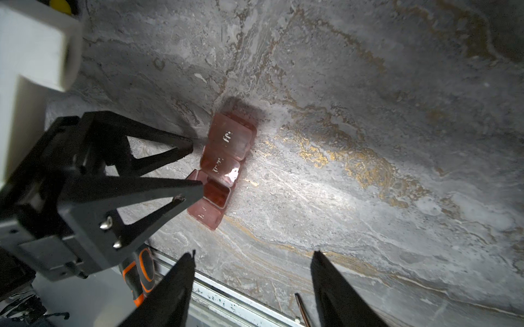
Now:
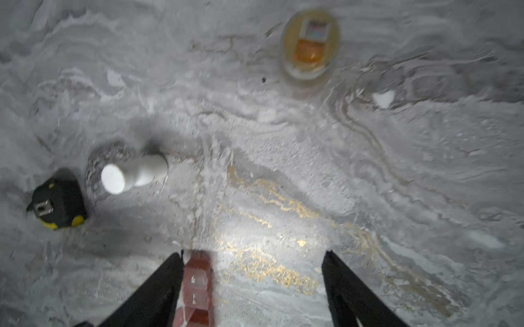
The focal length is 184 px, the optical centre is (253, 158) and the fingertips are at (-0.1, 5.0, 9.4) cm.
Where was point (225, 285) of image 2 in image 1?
[261, 161]
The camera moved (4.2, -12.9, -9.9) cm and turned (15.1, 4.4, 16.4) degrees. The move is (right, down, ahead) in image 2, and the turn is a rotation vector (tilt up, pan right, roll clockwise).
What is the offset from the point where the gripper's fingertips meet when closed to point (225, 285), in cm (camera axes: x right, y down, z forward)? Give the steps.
Same point in image 1: (261, 161)
Lens distortion: small, but non-square pixels can throw off triangulation
Depth by eye ≈ 27.4 cm
Right of the camera ≈ -4.1 cm
Down from the camera ≈ 17.8 cm
From the fingertips = (right, down, depth) - fingertips = (-4.1, 17.8, 27.4) - (-0.1, 5.0, 9.4) = (-4.0, 12.8, 18.0) cm
Is that point where the fingertips would close? no
